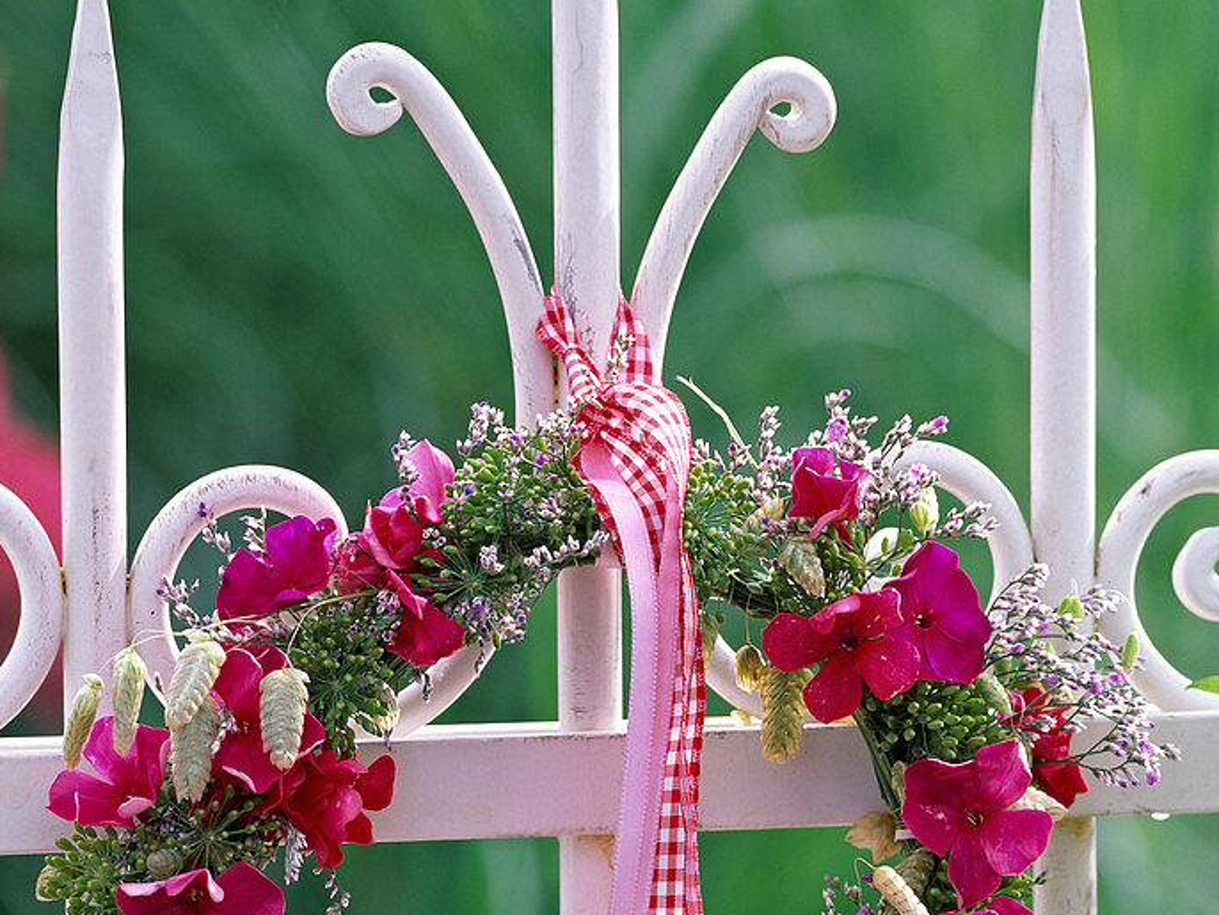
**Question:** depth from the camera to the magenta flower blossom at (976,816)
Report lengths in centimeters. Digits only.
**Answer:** 68.3

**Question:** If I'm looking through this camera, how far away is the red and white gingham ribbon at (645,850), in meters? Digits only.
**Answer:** 0.675

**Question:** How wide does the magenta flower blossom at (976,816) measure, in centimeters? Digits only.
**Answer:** 3.4

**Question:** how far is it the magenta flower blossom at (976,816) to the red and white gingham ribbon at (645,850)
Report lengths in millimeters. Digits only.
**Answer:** 86

